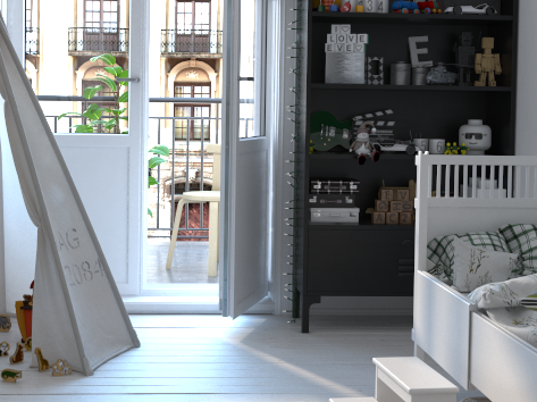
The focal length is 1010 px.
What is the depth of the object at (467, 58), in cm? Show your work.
Opposite edges: (468, 30), (460, 85)
Physical size ~ 24.7 cm
Size in the image = sqrt((468 - 460)**2 + (85 - 30)**2) = 56 px
Distance from the camera = focal length * physical size / size in the image = 1010 * 24.7 / 56 = 445.5 cm
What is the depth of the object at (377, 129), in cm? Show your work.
Opposite edges: (352, 129), (394, 129)
Physical size ~ 19.3 cm
Size in the image = 394 - 352 = 42 px
Distance from the camera = focal length * physical size / size in the image = 1010 * 19.3 / 42 = 464.1 cm
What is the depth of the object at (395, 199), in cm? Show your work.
Opposite edges: (366, 209), (415, 209)
Physical size ~ 22.1 cm
Size in the image = 415 - 366 = 49 px
Distance from the camera = focal length * physical size / size in the image = 1010 * 22.1 / 49 = 455.5 cm
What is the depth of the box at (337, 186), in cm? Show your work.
Opposite edges: (310, 186), (358, 186)
Physical size ~ 21.7 cm
Size in the image = 358 - 310 = 48 px
Distance from the camera = focal length * physical size / size in the image = 1010 * 21.7 / 48 = 456.6 cm
